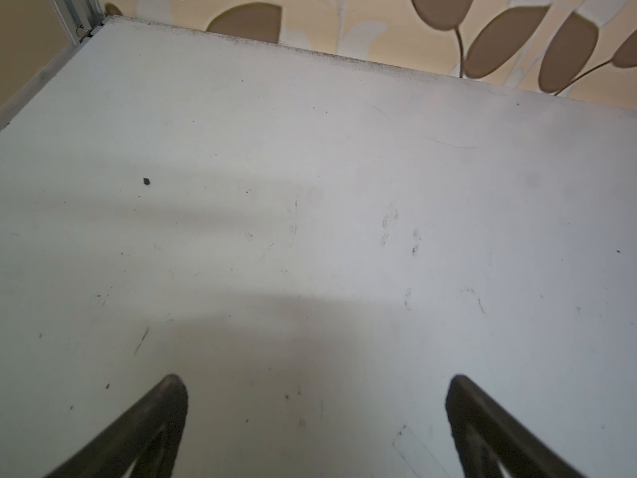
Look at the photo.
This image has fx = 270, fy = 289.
Question: The point at (479, 424) — depth? Answer in a sentence.
Answer: The depth is 7.7 centimetres.

Question: Could you check which is nearer to the camera, the point at (544, 204) or the point at (492, 16)? Tell me briefly.
Answer: Should be the point at (544, 204).

Question: Guess how far the point at (379, 378) is from the lens. Tell me briefly.
Answer: 15.2 centimetres or so.

Question: need distance the point at (34, 363) to the point at (379, 378)
Tell me briefly.
Answer: 17.6 centimetres

Question: How far away from the viewer does the point at (621, 166) sit? Answer in a sentence.
Answer: It's 31.6 centimetres away.

